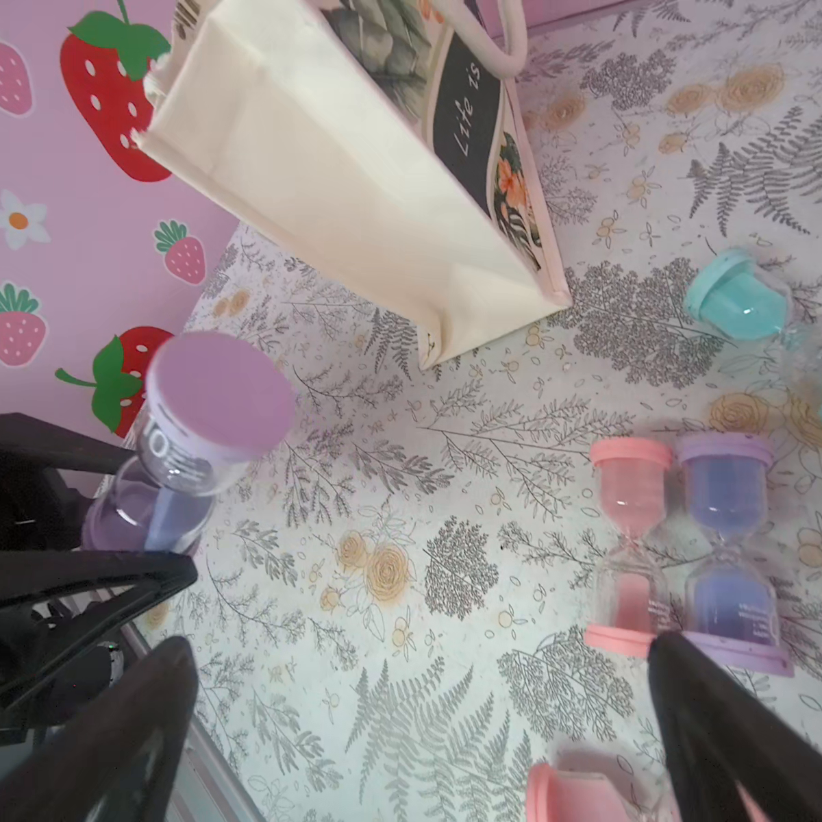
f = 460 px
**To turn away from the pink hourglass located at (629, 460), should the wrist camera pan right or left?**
left

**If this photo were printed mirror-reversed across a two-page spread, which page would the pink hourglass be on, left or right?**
left

